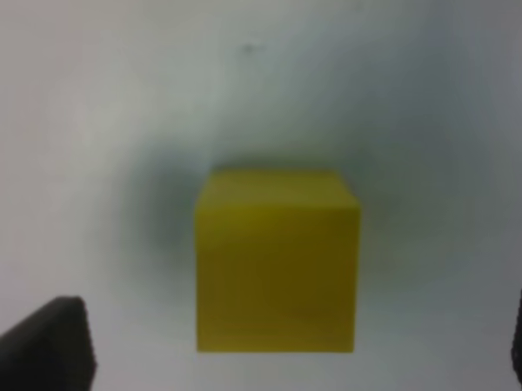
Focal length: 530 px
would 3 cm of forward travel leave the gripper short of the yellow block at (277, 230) No.
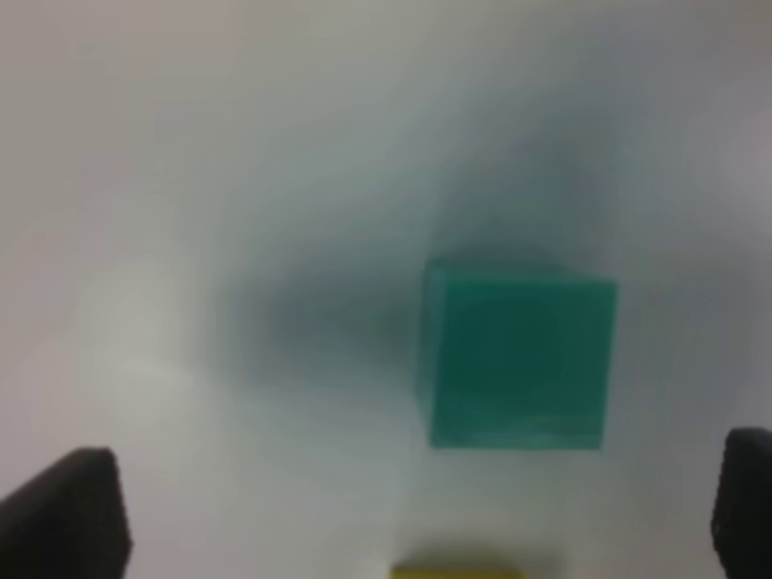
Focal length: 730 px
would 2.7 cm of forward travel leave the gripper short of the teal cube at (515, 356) Yes.
